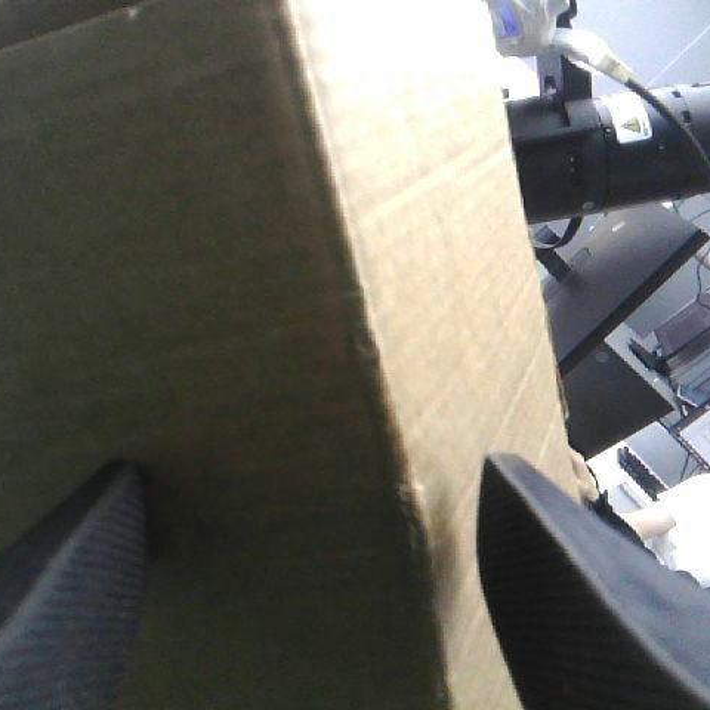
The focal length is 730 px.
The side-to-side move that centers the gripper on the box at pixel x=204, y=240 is 16 mm to the left.
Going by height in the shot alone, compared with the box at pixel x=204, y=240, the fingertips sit lower.
